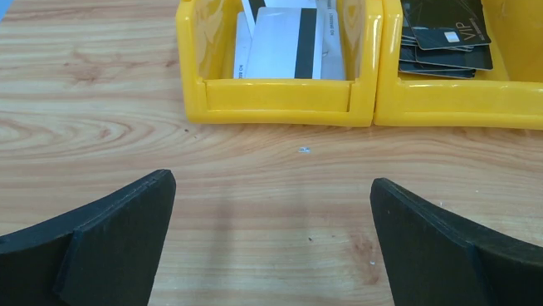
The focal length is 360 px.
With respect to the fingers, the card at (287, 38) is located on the right.
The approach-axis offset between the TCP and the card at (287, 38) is 15.2 cm.
